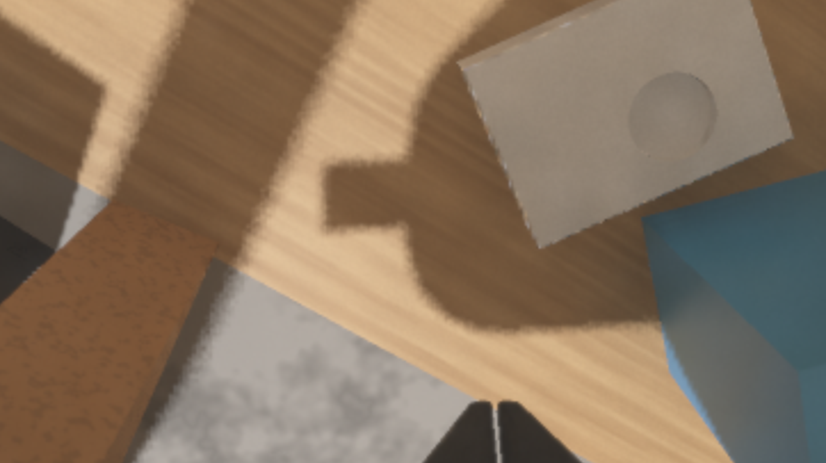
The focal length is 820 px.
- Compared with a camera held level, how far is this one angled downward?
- approx. 71 degrees
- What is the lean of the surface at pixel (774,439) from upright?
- approx. 0 degrees
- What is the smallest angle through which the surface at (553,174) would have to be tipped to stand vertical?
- approx. 90 degrees
